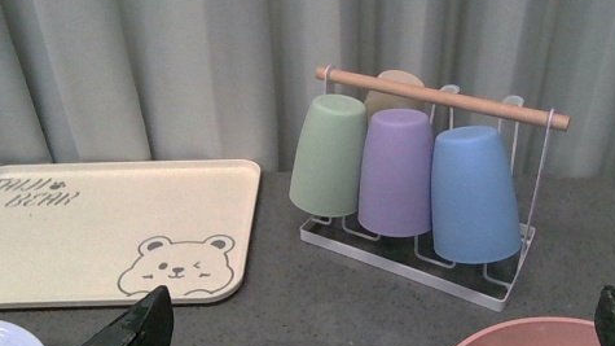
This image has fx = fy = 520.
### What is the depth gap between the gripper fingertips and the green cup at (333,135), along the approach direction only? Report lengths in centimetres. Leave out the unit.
36.7

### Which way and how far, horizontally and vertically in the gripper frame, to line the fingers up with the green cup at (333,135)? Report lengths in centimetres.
0.8 left; 13.4 down

